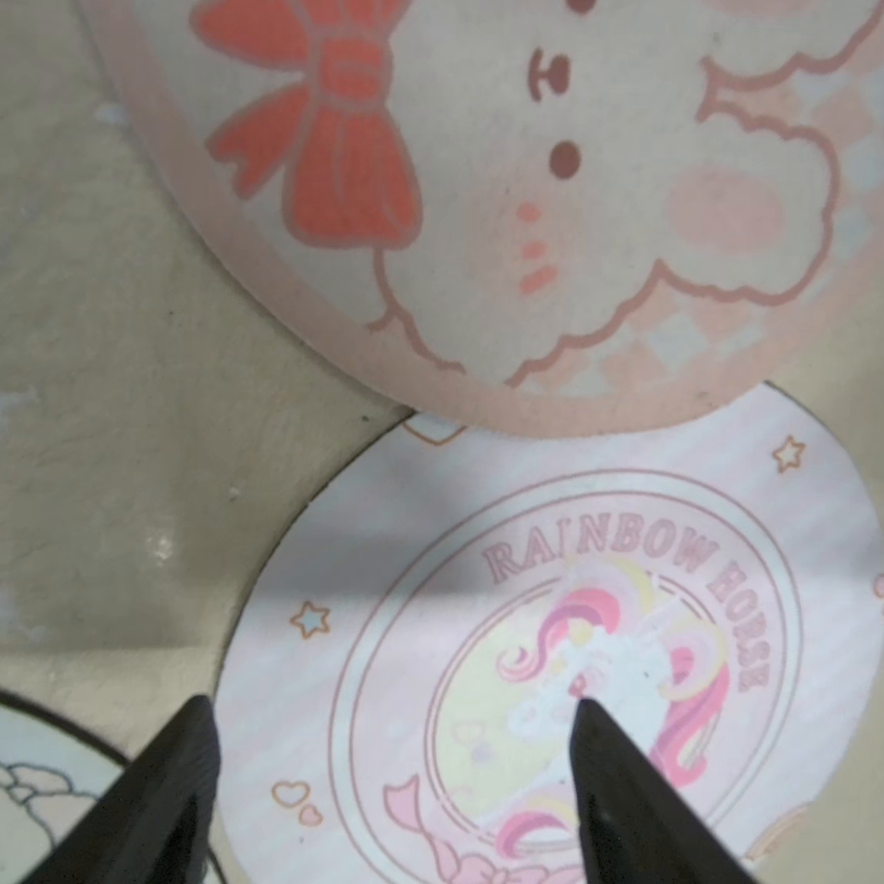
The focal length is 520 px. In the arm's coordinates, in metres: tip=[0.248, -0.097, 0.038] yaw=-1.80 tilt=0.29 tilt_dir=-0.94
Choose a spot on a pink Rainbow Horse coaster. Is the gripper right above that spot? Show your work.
Pink Rainbow Horse coaster: pixel (555, 626)
Where the gripper would land: (395, 647)
Gap right in the picture ≈ 0.039 m
Gap up in the picture ≈ 0.001 m
Picture right, in the arm's axes = (cos(yaw), sin(yaw)) = (cos(-1.80), sin(-1.80)) = (-0.227, -0.974)
Picture up, in the arm's axes = (-sin(yaw), cos(yaw)) = (0.974, -0.227)
Move = gap right * picture right + gap up * picture up = 0.039 * (-0.227, -0.974) + 0.001 * (0.974, -0.227) = (-0.008, -0.038) m
Target = tip + move = (0.248, -0.097) + (-0.008, -0.038) = (0.240, -0.135) m
Length of the move = sqrt((-0.008)^2 + (-0.038)^2) = 0.039 m
Lined up (within 0.02 m)? 0.039 >= 0.02, so no
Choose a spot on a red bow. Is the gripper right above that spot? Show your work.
Red bow: pixel (351, 168)
Where the gripper would land: (395, 647)
Gap right in the picture ≈ -0.007 m
Gap up in the picture ≈ 0.093 m
Picture right, in the arm's axes = (cos(yaw), sin(yaw)) = (cos(-1.80), sin(-1.80)) = (-0.227, -0.974)
Picture up, in the arm's axes = (-sin(yaw), cos(yaw)) = (0.974, -0.227)
Move = gap right * picture right + gap up * picture up = -0.007 * (-0.227, -0.974) + 0.093 * (0.974, -0.227) = (0.092, -0.014) m
Target = tip + move = (0.248, -0.097) + (0.092, -0.014) = (0.340, -0.111) m
Length of the move = sqrt(0.092^2 + (-0.014)^2) = 0.093 m
Lined up (within 0.02 m)? 0.093 >= 0.02, so no
